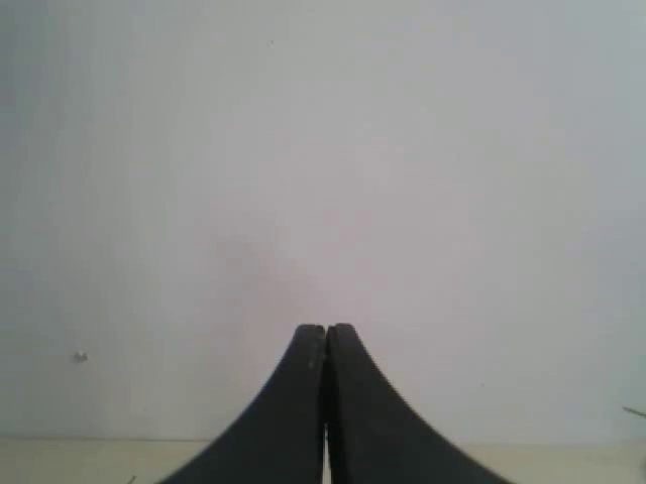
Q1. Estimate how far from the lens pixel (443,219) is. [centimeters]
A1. 62.5 centimeters

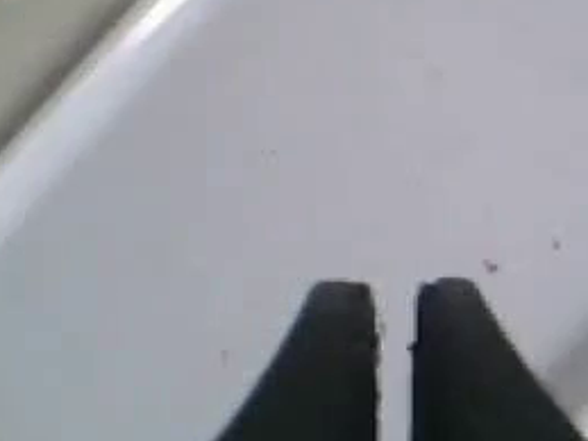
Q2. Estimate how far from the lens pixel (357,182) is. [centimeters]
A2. 33.6 centimeters

